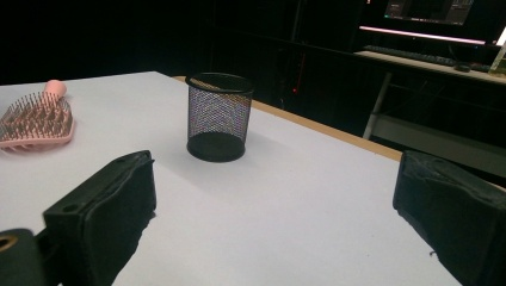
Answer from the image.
Viewed from the camera, which direction does the cup at (220, 92) move if it trades places with the hairbrush at (37, 120): left or right?
A: left
B: right

A: left

Reading across the image the way English is read, which one comes later, the cup at (220, 92) or the hairbrush at (37, 120)?
A: the cup
B: the hairbrush

A: the cup

